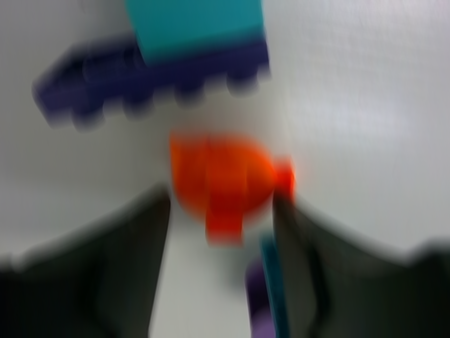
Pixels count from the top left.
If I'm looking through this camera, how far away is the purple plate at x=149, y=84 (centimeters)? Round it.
9

